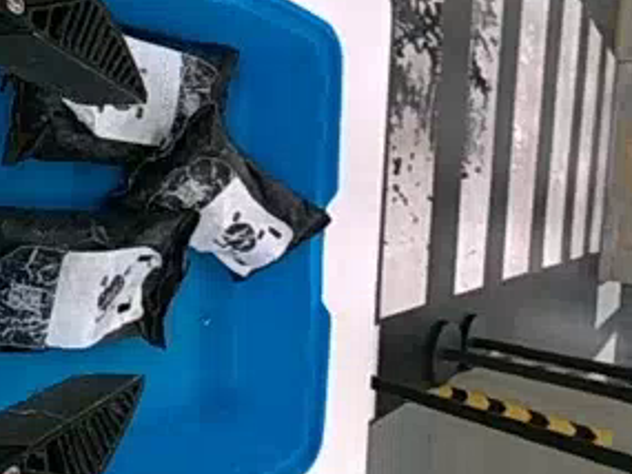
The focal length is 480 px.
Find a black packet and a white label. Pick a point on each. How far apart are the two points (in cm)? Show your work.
Black packet: at (72, 273), depth ~ 24.4 cm
White label: at (242, 235), depth ~ 31.1 cm
Gap across the image ~ 7.9 cm
Depth gap = 31.1 - 24.4 = 6.7 cm
Straight-line distance = sqrt(gap across the image**2 + depth gap**2) = sqrt(7.9**2 + 6.7**2) = 10.4 cm
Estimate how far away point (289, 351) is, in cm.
35.7
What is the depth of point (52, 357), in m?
0.28
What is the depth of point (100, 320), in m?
0.26
